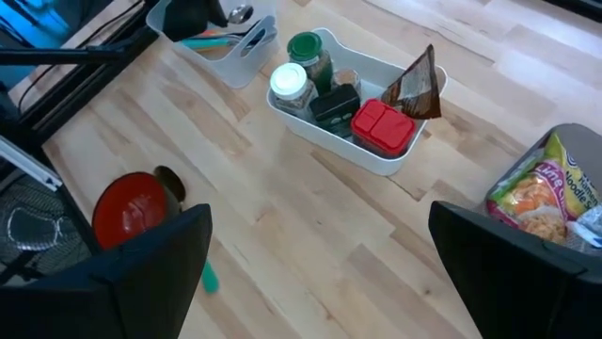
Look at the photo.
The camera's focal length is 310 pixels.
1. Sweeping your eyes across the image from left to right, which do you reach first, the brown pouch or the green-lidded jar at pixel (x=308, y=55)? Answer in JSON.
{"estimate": "the green-lidded jar"}
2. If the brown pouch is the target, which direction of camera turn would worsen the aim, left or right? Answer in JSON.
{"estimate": "left"}
